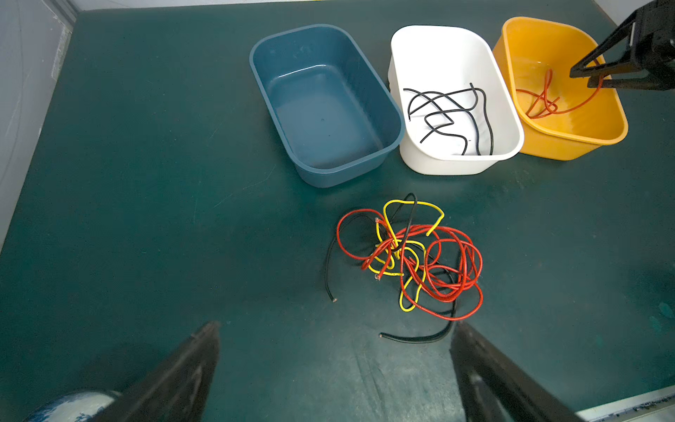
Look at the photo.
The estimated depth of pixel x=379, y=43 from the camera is 473 millimeters.
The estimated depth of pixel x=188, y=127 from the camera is 374 millimeters.
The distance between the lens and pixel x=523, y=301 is 303 millimeters.
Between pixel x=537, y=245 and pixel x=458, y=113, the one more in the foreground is pixel x=537, y=245.
